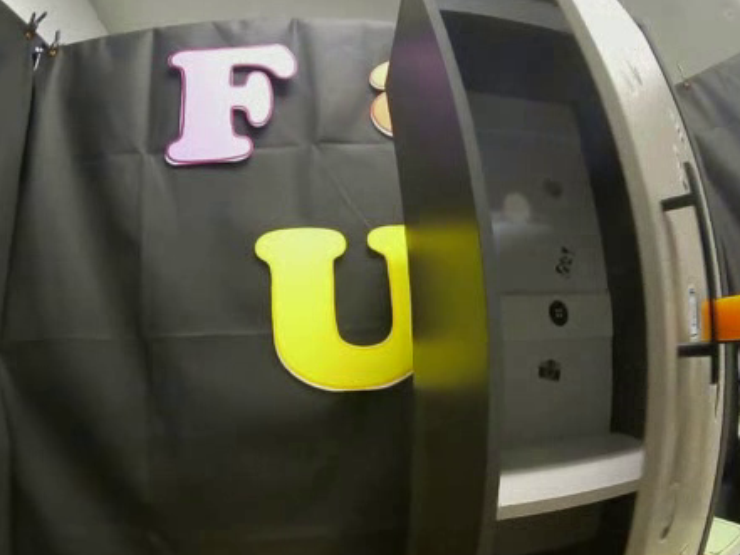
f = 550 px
In camera coordinates, pixel (47, 472) has a depth of 794 mm.
Pixel (319, 220) appears at a camera distance of 967 mm.
From where the picture was taken, pixel (10, 366) is about 818 mm away.
Pixel (150, 461) appears at a camera distance of 830 mm.
Seen from the camera, pixel (571, 344) lies at a depth of 878 mm.
The camera sees pixel (591, 363) at a depth of 884 mm.
In this image, the depth of pixel (215, 316) is roughly 899 mm.
